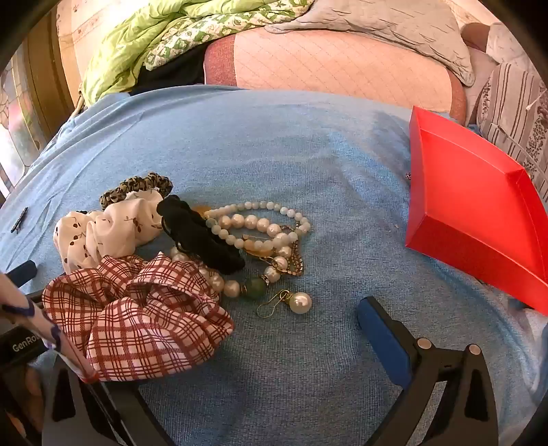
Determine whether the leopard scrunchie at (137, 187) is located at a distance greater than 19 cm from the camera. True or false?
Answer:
false
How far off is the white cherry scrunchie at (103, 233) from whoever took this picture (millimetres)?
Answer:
approx. 91 mm
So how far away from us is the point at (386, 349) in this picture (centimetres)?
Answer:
approx. 7.0 cm
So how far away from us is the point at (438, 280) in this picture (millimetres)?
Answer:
approx. 110 mm
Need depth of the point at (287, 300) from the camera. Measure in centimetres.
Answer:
approx. 10.9 cm
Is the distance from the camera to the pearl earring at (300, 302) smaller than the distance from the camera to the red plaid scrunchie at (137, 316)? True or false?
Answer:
false
